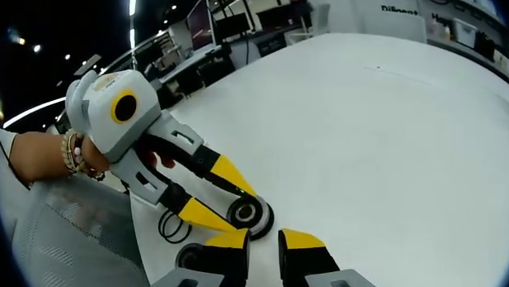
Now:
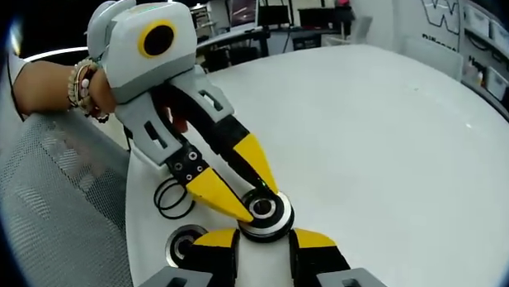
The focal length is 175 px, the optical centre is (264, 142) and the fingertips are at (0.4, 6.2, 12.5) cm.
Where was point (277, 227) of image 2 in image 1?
[258, 227]
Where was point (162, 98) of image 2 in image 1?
[144, 148]
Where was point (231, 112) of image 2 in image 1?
[201, 142]
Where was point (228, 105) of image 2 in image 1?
[198, 137]
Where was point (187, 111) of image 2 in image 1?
[168, 151]
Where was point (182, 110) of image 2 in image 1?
[165, 151]
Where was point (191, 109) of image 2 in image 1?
[170, 152]
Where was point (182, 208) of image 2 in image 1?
[182, 232]
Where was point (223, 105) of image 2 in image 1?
[193, 139]
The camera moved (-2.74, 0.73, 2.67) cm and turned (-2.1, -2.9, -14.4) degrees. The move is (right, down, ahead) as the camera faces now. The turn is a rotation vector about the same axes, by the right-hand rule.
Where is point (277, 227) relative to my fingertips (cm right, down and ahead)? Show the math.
Match in image 1: (258, 227)
Lens distortion: too large to triangulate
Depth by eye ~ 10.9 cm
Right of the camera ~ 0.9 cm
Down from the camera ~ 5.8 cm
From the fingertips = (right, down, depth) - fingertips = (0.9, 5.8, 10.9) - (0.4, 6.2, 12.5) = (0.5, -0.4, -1.6) cm
Between the fingers? yes
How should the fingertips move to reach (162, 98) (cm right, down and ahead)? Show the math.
Match in image 1: (144, 148)
Lens distortion: too large to triangulate
Depth by eye ~ 13.4 cm
Right of the camera ~ -9.2 cm
Down from the camera ~ -4.0 cm
From the fingertips = (right, down, depth) - fingertips = (-9.2, -4.0, 13.4) - (0.4, 6.2, 12.5) = (-9.6, -10.2, 0.9) cm
Between the fingers? no
